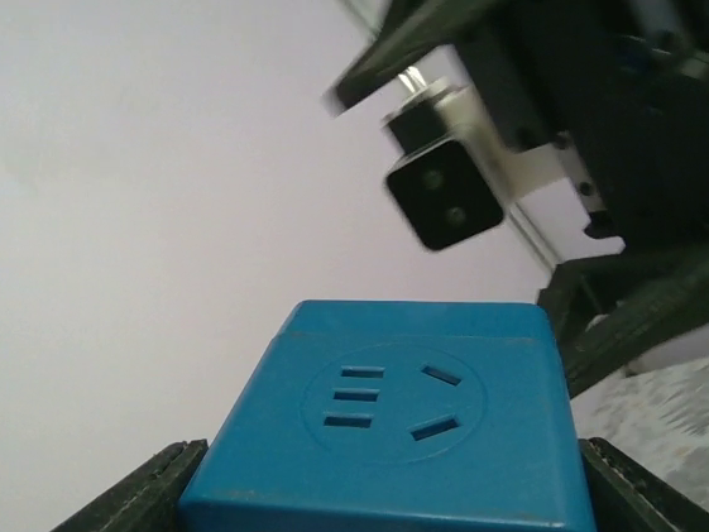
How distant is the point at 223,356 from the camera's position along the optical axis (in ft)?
1.943

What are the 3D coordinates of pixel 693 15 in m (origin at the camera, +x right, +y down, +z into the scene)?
(0.094, -0.069, 0.147)

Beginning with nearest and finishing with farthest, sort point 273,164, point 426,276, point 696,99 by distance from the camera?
point 696,99
point 273,164
point 426,276

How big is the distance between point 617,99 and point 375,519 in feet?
0.469

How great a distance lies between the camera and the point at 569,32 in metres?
0.160

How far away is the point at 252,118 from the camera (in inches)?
28.76

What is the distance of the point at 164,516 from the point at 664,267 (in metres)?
0.155

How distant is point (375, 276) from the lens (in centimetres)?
73.5

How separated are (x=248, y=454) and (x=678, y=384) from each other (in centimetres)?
83.6

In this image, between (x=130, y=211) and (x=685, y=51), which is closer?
(x=685, y=51)

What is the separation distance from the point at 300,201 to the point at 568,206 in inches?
16.89

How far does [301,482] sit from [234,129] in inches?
26.76

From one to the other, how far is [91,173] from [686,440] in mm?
756

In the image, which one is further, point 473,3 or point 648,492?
point 473,3

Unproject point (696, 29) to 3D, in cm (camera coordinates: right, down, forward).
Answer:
(9.5, -6.6, 14.9)

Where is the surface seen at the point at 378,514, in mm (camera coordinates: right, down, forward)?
(3, 34, 73)

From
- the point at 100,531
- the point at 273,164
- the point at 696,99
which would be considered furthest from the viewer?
the point at 273,164

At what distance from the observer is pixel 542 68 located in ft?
0.566

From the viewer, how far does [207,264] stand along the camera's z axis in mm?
623

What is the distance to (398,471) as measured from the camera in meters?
0.079

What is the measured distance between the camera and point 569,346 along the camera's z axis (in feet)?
0.502

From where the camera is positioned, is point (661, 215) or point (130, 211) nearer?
point (661, 215)

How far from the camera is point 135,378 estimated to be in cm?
54.3
